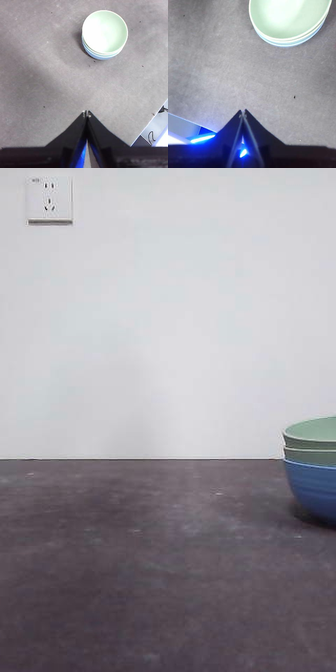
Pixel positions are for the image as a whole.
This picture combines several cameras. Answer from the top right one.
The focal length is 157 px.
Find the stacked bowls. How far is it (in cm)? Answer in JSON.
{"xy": [290, 21], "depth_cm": 33.9}
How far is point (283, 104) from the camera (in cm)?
33.5
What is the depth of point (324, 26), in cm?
32.5
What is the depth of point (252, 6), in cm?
29.1
